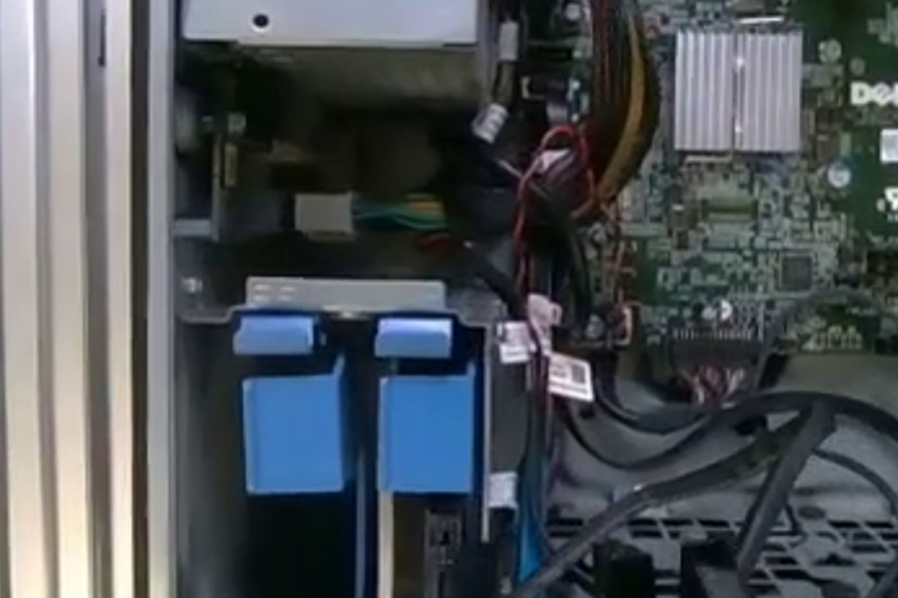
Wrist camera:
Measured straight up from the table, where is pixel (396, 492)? About 14.8 centimeters.
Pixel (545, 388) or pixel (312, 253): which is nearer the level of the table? Pixel (545, 388).
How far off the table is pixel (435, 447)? About 14.8 centimeters.
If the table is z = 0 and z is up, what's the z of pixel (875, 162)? About 1.5 centimeters.
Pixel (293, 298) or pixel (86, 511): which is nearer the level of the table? Pixel (86, 511).
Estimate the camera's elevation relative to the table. About 37.6 centimeters.
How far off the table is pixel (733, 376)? About 1.7 centimeters.
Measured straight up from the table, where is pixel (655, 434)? About 1.7 centimeters.
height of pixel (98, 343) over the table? About 0.0 centimeters.
